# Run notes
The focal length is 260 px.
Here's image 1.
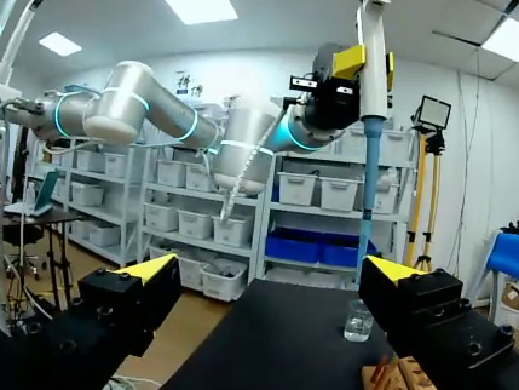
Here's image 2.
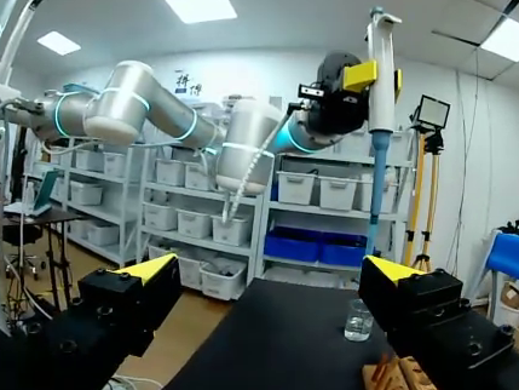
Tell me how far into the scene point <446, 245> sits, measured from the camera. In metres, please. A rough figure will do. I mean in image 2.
2.1 m.
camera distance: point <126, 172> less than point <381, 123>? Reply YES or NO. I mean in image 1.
NO.
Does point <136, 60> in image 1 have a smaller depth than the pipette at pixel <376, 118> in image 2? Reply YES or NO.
NO.
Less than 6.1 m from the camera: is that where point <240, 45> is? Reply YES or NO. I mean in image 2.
YES.
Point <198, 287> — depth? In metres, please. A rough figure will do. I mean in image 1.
2.1 m.
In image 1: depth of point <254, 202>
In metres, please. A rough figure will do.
2.0 m.
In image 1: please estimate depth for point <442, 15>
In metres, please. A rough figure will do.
1.3 m.
